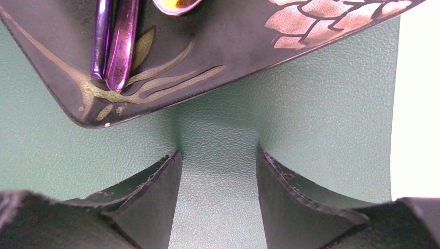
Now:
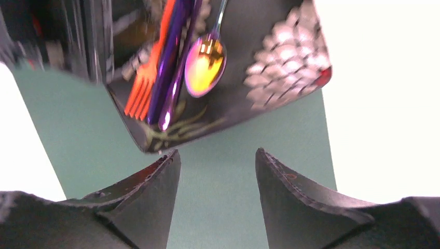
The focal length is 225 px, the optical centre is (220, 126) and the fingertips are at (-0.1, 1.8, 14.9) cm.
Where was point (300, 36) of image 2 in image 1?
out of view
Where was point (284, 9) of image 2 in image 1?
out of view
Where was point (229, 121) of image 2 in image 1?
[232, 69]
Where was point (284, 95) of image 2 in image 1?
[342, 20]
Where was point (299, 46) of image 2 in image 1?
out of view
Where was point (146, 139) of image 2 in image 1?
[81, 100]
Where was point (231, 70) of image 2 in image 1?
out of view
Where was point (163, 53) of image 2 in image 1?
out of view
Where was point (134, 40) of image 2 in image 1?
out of view
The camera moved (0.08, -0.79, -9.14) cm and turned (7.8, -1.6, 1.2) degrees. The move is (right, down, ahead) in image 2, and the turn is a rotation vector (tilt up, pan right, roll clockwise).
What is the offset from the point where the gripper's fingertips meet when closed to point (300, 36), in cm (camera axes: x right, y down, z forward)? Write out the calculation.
Match in image 1: out of view, so can't triangulate
Estimated depth ≈ 19.1 cm
Right of the camera ≈ 6.9 cm
Down from the camera ≈ -7.8 cm
From the fingertips = (right, down, depth) − fingertips = (6.9, -7.8, 19.1) − (-0.1, 1.8, 14.9) = (7.0, -9.6, 4.2) cm
Between the fingers? no
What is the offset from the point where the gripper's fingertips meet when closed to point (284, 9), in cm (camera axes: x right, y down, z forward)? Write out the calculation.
Match in image 1: out of view, so can't triangulate
Estimated depth ≈ 19.1 cm
Right of the camera = (x − centre x) × depth / focal length = (284 − 220) × 19.1 / 225 = 5.4 cm
Down from the camera = (y − centre y) × depth / focal length = (9 − 126) × 19.1 / 225 = -9.9 cm
From the fingertips = (right, down, depth) − fingertips = (5.4, -9.9, 19.1) − (-0.1, 1.8, 14.9) = (5.5, -11.7, 4.2) cm
Between the fingers? no
